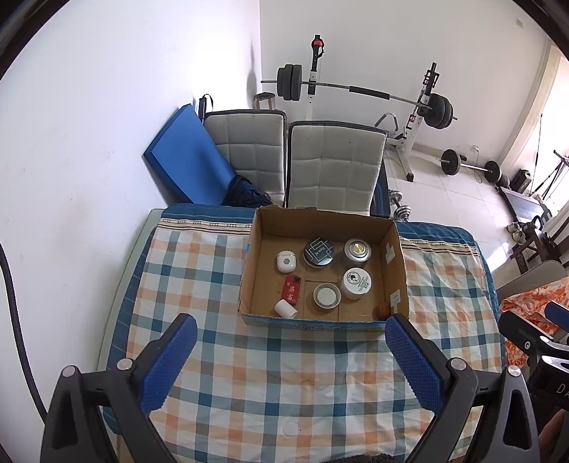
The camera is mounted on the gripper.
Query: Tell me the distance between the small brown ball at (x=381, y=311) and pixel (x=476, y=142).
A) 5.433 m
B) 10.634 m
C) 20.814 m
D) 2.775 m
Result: D) 2.775 m
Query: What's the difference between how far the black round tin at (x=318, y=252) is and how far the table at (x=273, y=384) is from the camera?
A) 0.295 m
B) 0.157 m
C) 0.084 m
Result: B) 0.157 m
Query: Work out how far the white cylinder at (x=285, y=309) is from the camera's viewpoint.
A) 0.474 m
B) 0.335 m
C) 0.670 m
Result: A) 0.474 m
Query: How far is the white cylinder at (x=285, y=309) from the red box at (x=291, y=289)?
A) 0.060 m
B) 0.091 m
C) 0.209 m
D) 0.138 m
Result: A) 0.060 m
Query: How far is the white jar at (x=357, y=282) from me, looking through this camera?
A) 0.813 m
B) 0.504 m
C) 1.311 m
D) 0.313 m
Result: B) 0.504 m
